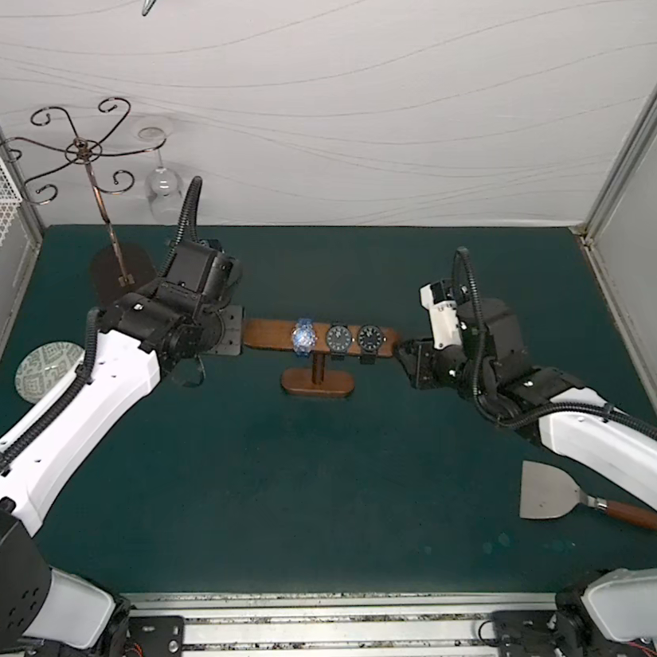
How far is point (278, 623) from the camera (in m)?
0.777
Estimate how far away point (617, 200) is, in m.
1.186
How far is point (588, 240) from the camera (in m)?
1.262
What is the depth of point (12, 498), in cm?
42.7
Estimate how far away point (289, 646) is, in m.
0.764
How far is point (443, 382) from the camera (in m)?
0.765
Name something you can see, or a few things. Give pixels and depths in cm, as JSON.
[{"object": "blue translucent watch", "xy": [303, 338], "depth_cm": 87.0}, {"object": "wooden T-shaped watch stand", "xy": [258, 333], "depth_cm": 89.2}, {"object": "aluminium base rail", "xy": [247, 644], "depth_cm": 76.4}, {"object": "hanging clear wine glass", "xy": [165, 187], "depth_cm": 99.2}, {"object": "green patterned ceramic bowl", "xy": [42, 366], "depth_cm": 99.2}, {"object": "black wire glass holder stand", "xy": [123, 271], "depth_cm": 111.3}]
